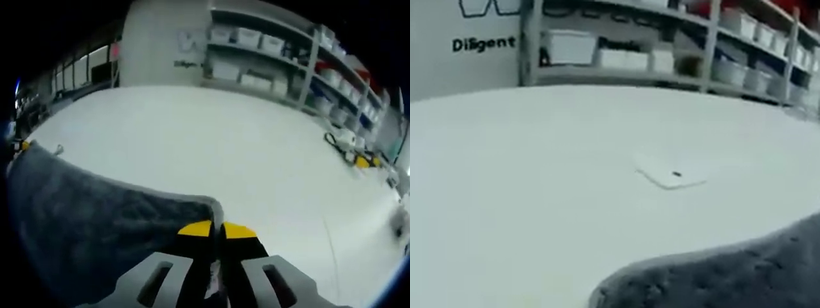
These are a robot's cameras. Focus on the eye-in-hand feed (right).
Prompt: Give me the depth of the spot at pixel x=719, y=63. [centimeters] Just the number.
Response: 287.4

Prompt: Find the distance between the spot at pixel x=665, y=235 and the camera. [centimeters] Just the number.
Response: 18.8

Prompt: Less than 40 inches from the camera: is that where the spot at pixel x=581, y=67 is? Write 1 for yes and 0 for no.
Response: 0

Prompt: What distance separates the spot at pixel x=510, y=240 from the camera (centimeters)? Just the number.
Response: 16.5

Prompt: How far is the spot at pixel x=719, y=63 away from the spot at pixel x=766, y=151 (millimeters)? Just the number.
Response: 2797

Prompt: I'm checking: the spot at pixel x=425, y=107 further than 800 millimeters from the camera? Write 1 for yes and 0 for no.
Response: 0

